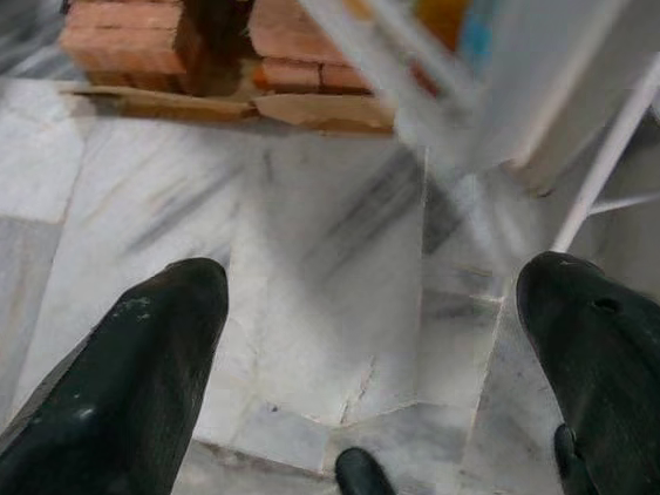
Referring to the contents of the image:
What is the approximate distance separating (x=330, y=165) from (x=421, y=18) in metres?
0.391

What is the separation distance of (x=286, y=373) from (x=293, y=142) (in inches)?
15.49

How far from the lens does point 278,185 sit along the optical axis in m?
0.819

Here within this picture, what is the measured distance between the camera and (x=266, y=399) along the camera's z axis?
704 mm

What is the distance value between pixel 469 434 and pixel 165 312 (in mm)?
674

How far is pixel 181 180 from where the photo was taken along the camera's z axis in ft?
2.754

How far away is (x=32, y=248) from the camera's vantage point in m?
0.834

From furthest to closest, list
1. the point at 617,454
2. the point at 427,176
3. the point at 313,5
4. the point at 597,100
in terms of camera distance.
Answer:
the point at 427,176, the point at 313,5, the point at 597,100, the point at 617,454

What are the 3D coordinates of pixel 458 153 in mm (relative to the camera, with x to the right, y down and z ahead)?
(130, -95, 483)

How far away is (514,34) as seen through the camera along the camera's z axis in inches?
14.12

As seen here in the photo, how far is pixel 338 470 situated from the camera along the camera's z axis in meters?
0.660

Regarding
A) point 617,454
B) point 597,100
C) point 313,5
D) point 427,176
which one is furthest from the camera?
point 427,176

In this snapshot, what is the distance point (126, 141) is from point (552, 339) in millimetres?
912

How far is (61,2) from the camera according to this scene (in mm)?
997

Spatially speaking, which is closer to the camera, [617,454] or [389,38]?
[617,454]

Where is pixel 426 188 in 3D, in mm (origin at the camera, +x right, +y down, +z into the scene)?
(158, -97, 787)

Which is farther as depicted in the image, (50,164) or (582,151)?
(50,164)

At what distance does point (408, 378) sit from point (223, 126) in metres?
0.538

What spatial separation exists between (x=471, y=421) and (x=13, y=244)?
2.641 ft

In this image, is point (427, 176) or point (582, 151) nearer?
point (582, 151)

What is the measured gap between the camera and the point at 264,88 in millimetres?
846

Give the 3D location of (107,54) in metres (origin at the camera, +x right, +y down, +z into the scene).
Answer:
(-0.359, -0.311, 0.788)

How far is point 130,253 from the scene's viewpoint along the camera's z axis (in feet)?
2.629
